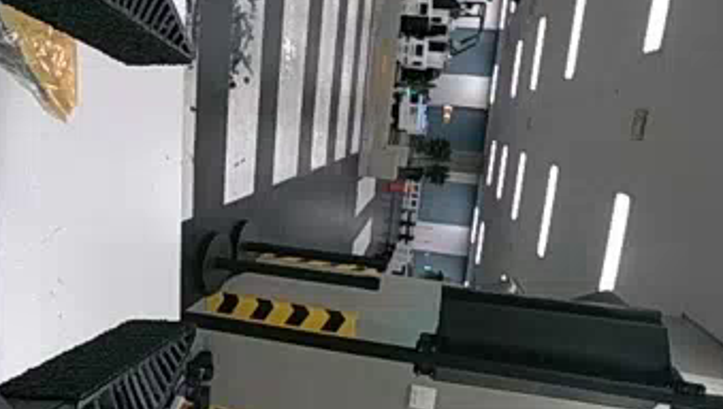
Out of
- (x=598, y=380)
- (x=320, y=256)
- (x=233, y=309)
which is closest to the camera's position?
(x=598, y=380)

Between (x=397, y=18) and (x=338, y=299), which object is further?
(x=397, y=18)

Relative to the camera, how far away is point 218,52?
86.98 inches

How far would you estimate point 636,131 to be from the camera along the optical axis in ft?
12.286

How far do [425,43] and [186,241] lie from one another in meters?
7.640

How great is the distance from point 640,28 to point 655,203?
5.409 feet

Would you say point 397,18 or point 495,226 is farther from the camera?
point 495,226

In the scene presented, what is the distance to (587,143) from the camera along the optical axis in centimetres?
495.9

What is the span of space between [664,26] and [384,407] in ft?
11.280

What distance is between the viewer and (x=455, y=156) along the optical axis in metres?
13.679

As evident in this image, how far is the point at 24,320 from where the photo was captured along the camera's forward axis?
41.9 centimetres

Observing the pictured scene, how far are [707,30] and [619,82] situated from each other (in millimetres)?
1360

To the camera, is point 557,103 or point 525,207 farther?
point 525,207

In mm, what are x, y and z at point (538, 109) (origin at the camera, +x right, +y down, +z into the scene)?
(2919, -1569, 7567)

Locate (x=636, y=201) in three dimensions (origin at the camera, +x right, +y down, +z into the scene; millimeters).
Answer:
(2172, -26, 3628)

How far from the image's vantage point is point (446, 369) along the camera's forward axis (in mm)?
1471

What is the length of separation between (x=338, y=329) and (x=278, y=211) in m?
1.317

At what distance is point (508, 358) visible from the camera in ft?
4.902

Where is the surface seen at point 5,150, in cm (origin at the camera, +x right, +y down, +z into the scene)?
(-29.1, -4.4, 37.5)

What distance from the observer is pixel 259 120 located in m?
2.814

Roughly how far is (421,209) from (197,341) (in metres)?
12.091

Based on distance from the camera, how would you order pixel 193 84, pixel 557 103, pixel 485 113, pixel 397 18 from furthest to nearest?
pixel 485 113, pixel 397 18, pixel 557 103, pixel 193 84

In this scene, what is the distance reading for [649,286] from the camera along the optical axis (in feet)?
10.741
